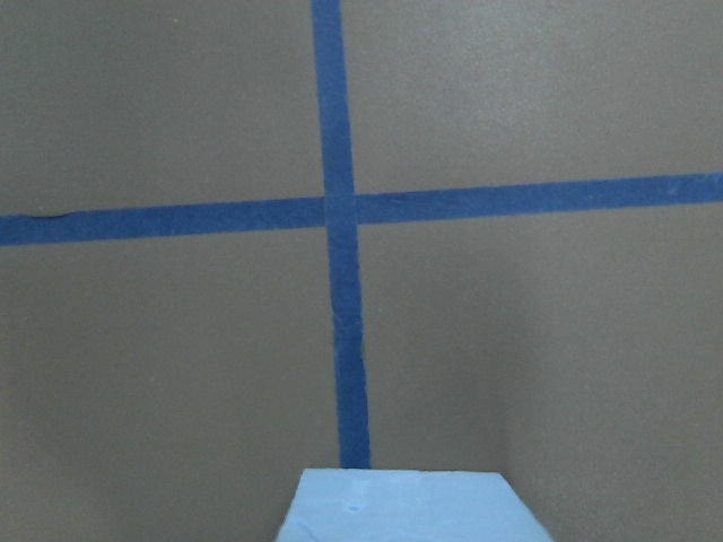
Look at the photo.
The estimated depth of pixel (110, 399) from the camera is seven inches.
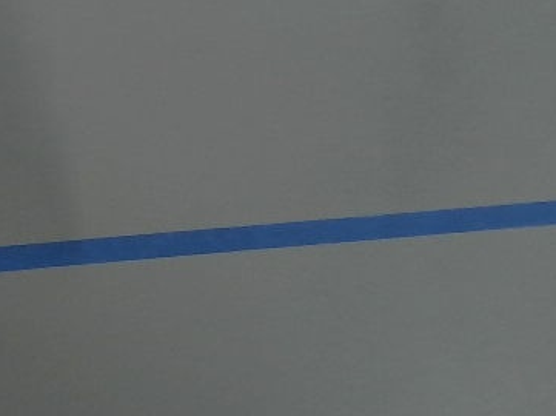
The estimated depth of pixel (327, 372) from the camera is twelve inches.
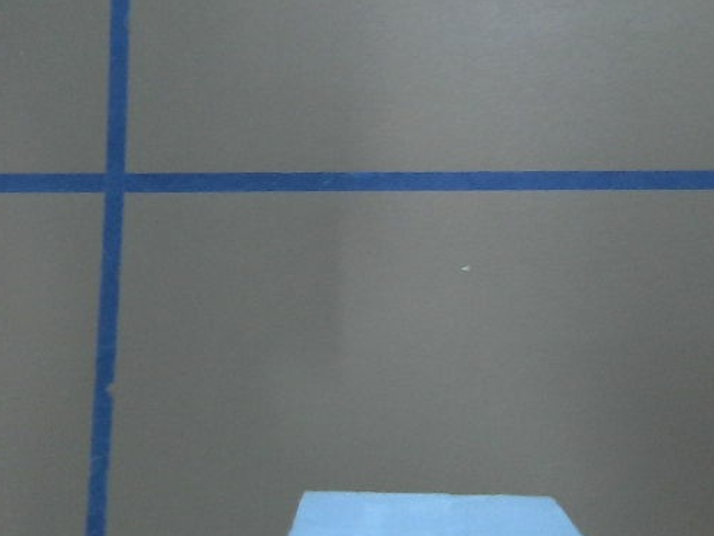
The estimated depth of pixel (628, 134) from the camera is thirteen inches.
